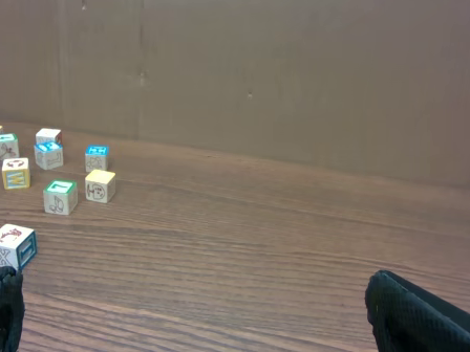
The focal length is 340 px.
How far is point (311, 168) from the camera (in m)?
0.63
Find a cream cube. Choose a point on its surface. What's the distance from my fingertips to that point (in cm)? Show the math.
Where the fingertips would meet: pixel (203, 287), depth ≈ 9.5 cm
Cream cube: pixel (59, 194), depth ≈ 40.1 cm
Ahead = object depth - fingertip depth = 40.1 - 9.5 = 30.6 cm
Right of the fingertips ≈ -17.1 cm
Down from the fingertips ≈ 0.3 cm
Straight-line distance = √(ahead² + right² + down²) = √(30.6² + (-17.1)² + 0.3²) = 35.1 cm
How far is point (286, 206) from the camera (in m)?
0.49
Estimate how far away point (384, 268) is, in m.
0.39
